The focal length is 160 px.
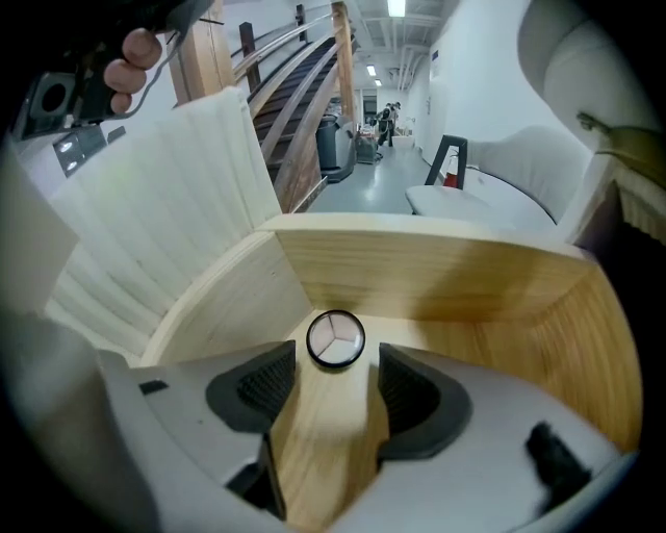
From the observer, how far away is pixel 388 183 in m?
1.653

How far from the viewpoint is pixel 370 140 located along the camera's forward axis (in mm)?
1891

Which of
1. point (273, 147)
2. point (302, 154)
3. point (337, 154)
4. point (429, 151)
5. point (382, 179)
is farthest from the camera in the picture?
point (429, 151)

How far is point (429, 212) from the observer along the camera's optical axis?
40.3 cm

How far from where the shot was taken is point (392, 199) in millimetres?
1401

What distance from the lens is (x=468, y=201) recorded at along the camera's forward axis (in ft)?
1.463

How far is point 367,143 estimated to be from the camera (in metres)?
1.918

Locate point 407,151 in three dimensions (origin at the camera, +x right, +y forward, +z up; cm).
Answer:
(154.3, 285.3, 251.9)

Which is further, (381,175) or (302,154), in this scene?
(381,175)

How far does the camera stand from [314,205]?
4.506 feet

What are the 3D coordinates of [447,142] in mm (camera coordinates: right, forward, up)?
(398, 407, 445)

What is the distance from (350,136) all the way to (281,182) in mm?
1215

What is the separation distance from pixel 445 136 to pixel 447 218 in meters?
0.333

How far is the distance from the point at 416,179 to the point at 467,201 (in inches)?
65.98

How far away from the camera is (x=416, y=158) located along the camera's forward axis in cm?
245.6

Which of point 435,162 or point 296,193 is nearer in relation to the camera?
point 435,162

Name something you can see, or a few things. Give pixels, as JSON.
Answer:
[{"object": "round makeup compact", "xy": [335, 339]}, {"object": "drawer", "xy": [447, 286]}]

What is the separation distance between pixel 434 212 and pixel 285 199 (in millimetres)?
938
